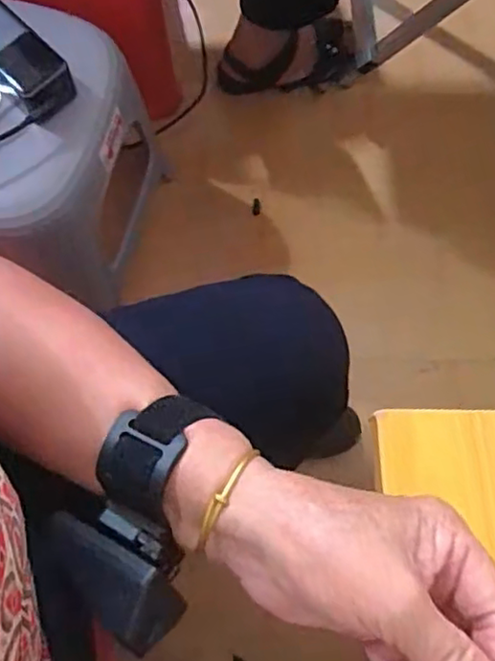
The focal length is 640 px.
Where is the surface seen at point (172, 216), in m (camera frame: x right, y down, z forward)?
(-0.109, -0.165, 0.903)

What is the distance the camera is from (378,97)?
982mm

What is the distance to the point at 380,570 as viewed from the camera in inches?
9.46

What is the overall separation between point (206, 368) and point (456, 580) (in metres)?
0.216

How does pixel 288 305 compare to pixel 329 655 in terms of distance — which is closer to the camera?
pixel 288 305

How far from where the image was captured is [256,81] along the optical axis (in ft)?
3.141

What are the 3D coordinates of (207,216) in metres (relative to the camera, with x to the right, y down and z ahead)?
(-0.059, -0.167, 0.909)

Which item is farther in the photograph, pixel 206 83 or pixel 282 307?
pixel 206 83

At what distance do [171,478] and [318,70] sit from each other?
84.5 centimetres

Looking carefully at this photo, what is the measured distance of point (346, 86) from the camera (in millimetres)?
972

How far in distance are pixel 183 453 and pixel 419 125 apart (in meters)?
0.861

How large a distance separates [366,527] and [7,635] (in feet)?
0.445

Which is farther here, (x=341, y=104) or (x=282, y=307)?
(x=341, y=104)

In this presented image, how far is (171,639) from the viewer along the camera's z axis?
2.557ft

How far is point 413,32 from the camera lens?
89.2 cm

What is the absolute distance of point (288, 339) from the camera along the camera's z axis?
1.433 ft

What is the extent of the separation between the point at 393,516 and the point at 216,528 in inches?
2.74

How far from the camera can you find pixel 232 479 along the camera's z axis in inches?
10.54

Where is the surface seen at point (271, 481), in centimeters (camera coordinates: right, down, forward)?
(0.9, 6.0, 26.7)

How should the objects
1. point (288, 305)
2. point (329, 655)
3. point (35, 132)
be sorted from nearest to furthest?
point (288, 305) < point (35, 132) < point (329, 655)

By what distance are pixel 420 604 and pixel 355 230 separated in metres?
0.737

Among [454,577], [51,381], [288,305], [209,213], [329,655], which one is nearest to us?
[454,577]

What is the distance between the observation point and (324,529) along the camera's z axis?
249 millimetres
